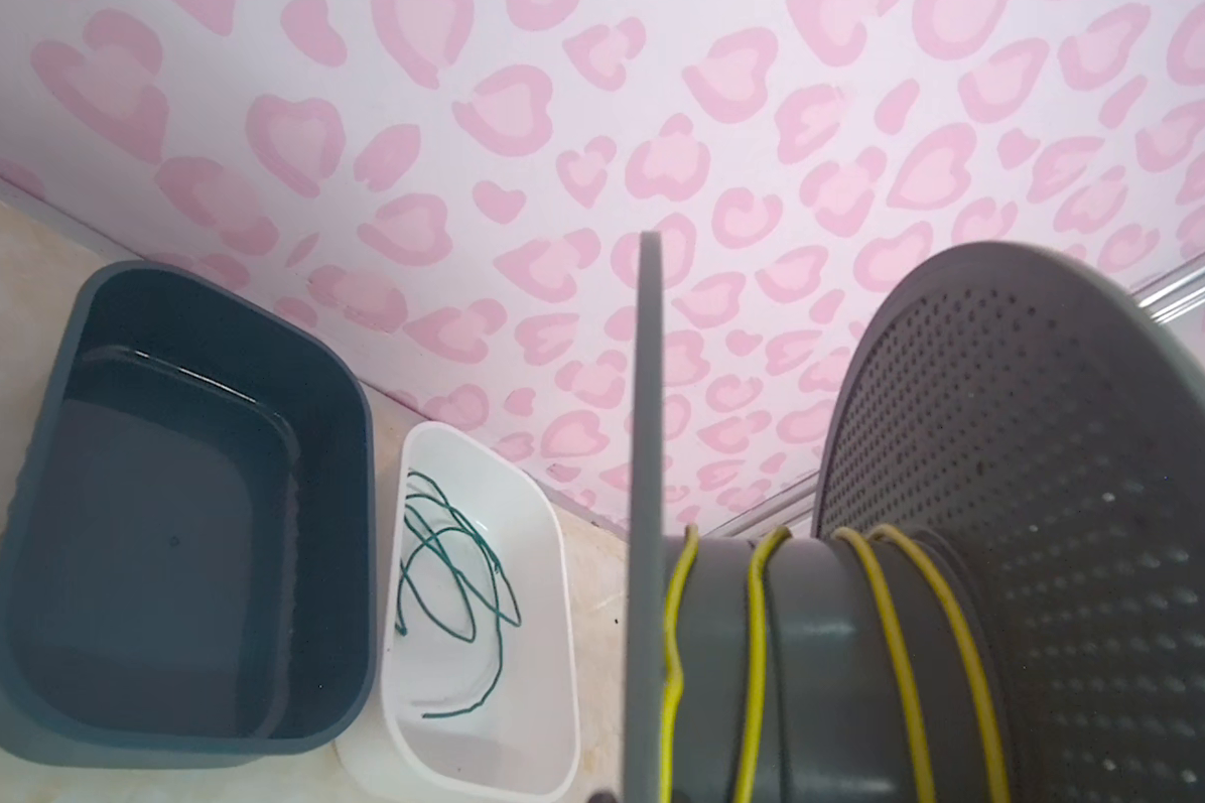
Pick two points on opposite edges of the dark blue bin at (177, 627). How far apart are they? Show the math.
Real span ≈ 24.8 cm
Opposite edges: (141, 767), (272, 315)
Span in pixels = √((272 − 141)² + (767 − 315)²) = 471 px
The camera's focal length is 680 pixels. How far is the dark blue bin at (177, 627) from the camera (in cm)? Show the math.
Depth = focal length × real span / span in pixels = 680 × 24.8 / 471 = 35.8 cm
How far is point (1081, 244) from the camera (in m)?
0.642
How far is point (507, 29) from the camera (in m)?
0.413
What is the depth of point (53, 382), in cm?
29.8
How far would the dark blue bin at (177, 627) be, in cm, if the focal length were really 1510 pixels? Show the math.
Depth = focal length × real span / span in pixels = 1510 × 24.8 / 471 = 79.5 cm
